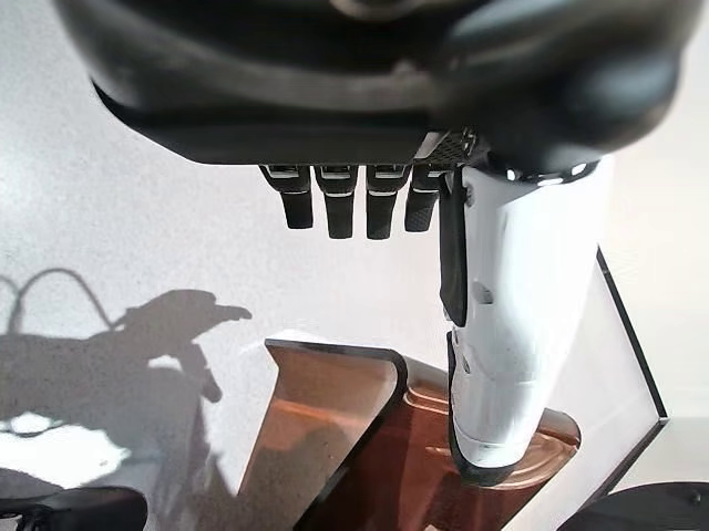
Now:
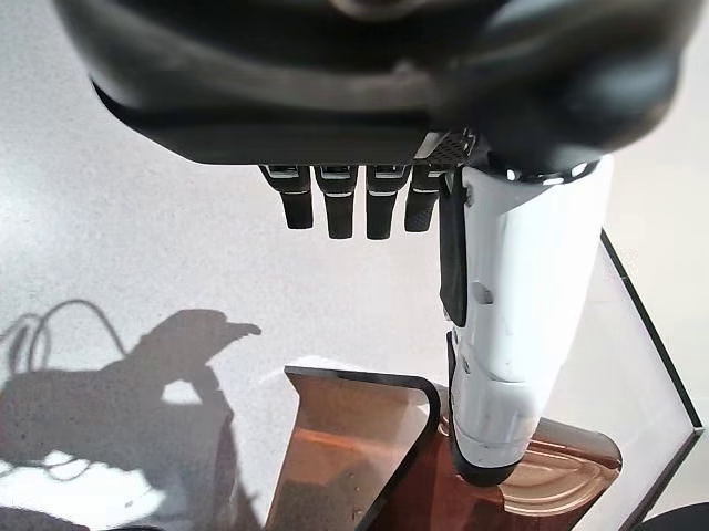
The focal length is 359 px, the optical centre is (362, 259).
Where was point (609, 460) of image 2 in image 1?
[569, 438]
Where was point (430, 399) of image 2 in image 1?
[398, 371]
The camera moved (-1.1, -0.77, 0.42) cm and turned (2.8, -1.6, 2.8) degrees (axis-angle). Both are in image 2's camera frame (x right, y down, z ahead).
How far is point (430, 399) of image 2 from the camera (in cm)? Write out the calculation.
In image 1: (398, 371)
Lens distortion: small
Without the rotation = (398, 371) rotated by (-2.8, 1.6, -2.8) degrees = (415, 389)
Disparity in x = 415 − 430 = -15 px
Pixels from centre = 415 − 362 = 53 px
Depth = (focal length × move right − pixels from centre × move ahead) / disparity = (359 × (-1.1) − 53 × 0.42) / (-15) = (-394.9 − 22.26) / (-15) = -417.16 / (-15) = 27.8 cm
